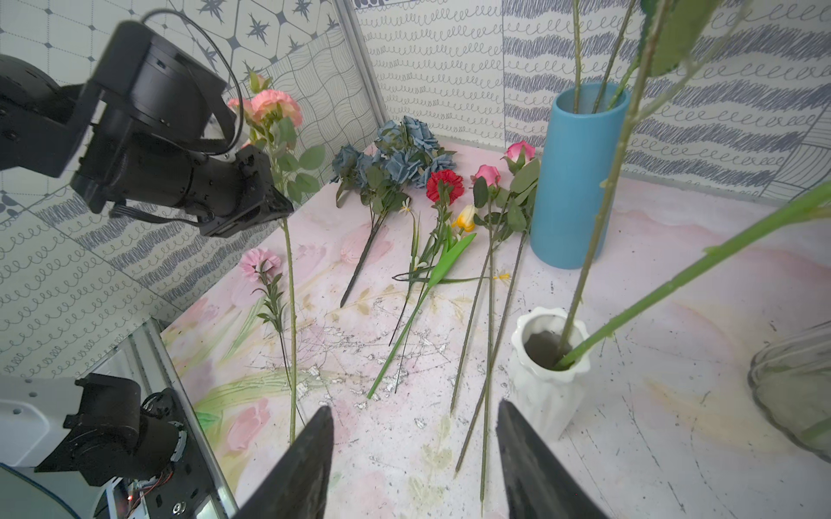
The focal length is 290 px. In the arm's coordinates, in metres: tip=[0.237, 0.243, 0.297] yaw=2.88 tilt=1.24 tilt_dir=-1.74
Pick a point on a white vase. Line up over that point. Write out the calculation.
White vase: pixel (547, 373)
Going straight down, the gripper lands at: (479, 509)
Gap right in the picture ≈ 0.064 m
Gap up in the picture ≈ 0.049 m
Picture right, in the arm's axes = (cos(yaw), sin(yaw)) = (cos(2.88), sin(2.88)) = (-0.966, 0.259)
Picture up, in the arm's axes = (-sin(yaw), cos(yaw)) = (-0.259, -0.966)
Move = gap right × picture right + gap up × picture up = 0.064 × (-0.966, 0.259) + 0.049 × (-0.259, -0.966) = (-0.075, -0.031) m
New position = tip + move = (0.237, 0.243) + (-0.075, -0.031) = (0.162, 0.212) m
Length of the move = √((-0.075)² + (-0.031)²) = 0.081 m
Already lined up (within 0.02 m)? 0.081 ≥ 0.02, so no
